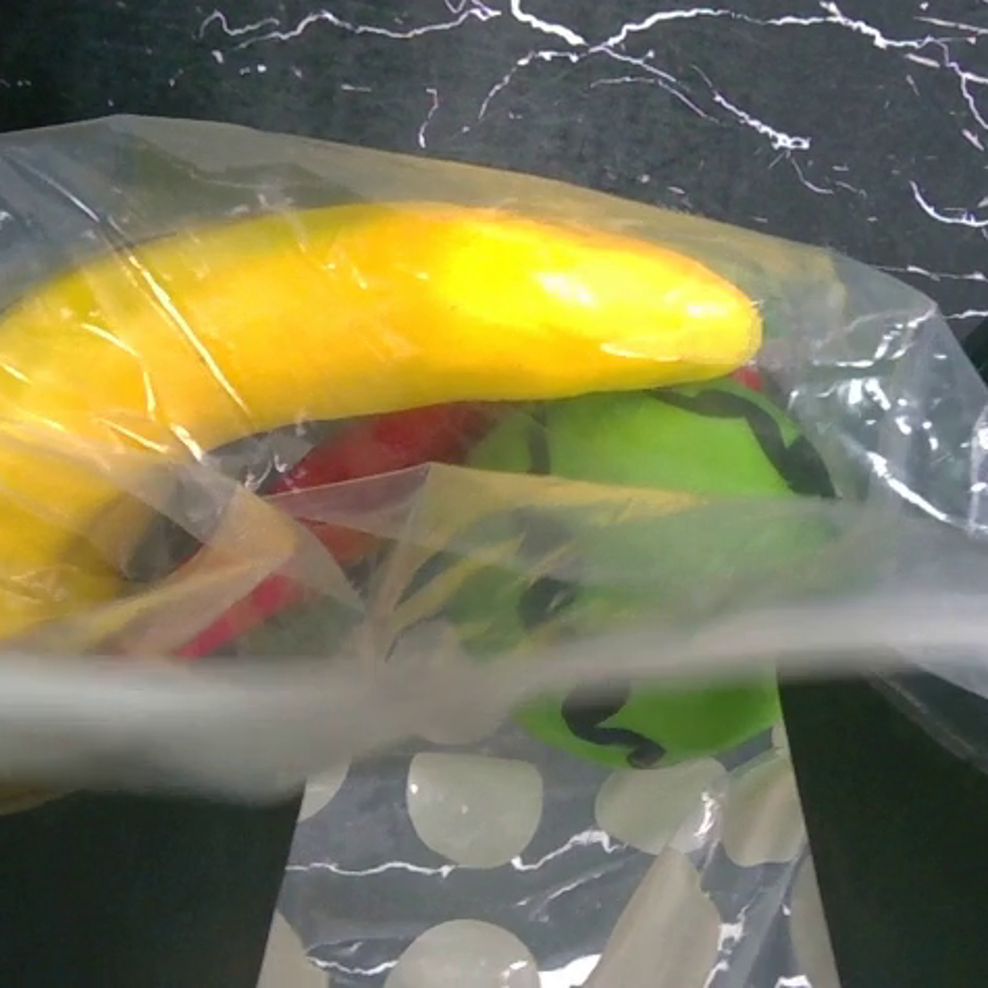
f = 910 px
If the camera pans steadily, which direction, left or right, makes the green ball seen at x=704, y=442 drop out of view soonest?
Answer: left
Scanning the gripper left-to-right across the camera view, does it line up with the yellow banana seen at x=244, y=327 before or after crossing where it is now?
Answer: before
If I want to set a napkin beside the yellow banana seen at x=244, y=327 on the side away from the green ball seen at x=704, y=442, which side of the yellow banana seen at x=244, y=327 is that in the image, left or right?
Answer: left
